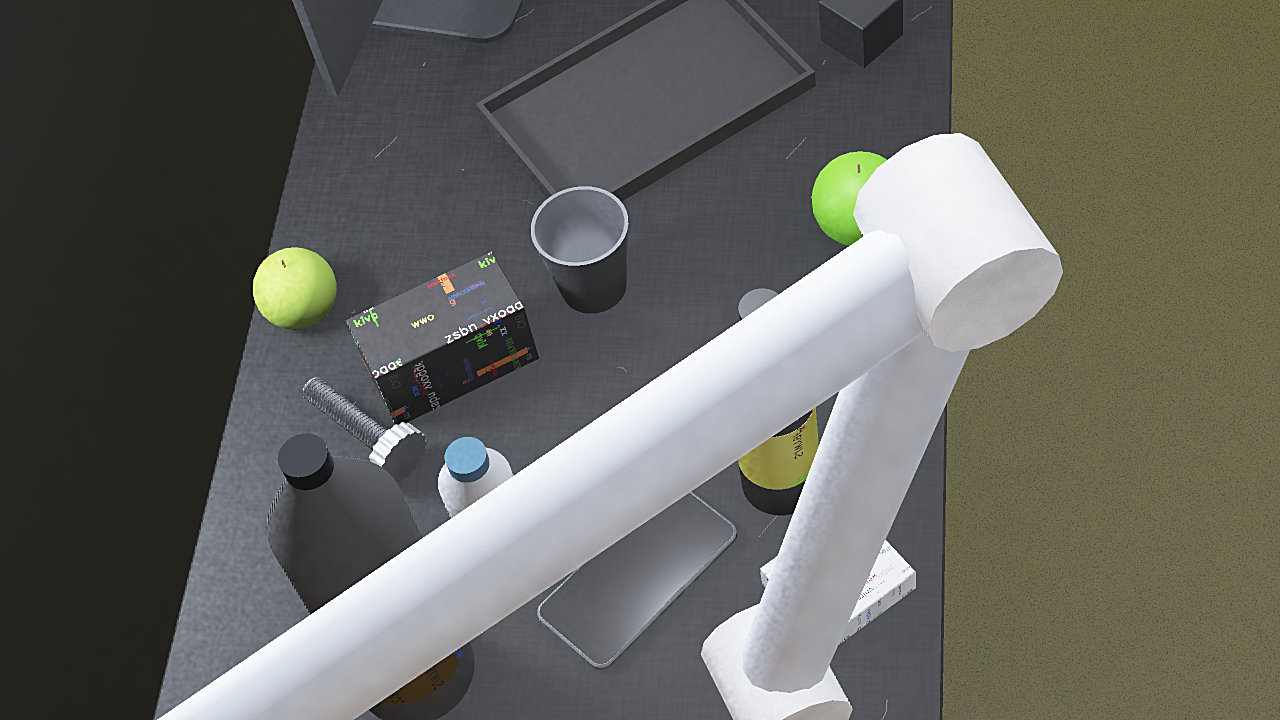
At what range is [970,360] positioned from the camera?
8.177ft

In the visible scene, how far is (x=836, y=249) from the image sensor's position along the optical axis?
1.56 metres

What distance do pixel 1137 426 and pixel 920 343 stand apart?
161.9 centimetres

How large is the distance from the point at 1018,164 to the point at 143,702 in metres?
1.40

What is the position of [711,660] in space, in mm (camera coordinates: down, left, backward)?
(179, -43, -1148)

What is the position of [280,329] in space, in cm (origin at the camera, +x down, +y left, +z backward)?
(-2.5, 29.5, -158.2)

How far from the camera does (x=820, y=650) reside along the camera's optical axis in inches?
42.41

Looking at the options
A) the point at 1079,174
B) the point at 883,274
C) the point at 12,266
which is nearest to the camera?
the point at 883,274

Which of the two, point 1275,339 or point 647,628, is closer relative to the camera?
point 647,628

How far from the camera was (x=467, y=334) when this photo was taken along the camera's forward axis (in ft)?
4.82

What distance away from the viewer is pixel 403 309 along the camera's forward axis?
1.49 meters

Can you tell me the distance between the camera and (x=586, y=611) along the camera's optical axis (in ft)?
4.60

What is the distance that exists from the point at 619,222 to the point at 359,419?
25.5 cm

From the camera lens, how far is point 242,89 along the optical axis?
2.12 m

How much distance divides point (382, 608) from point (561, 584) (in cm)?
56.3

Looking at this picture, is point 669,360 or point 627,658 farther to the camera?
point 669,360

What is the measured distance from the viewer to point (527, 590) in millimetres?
862
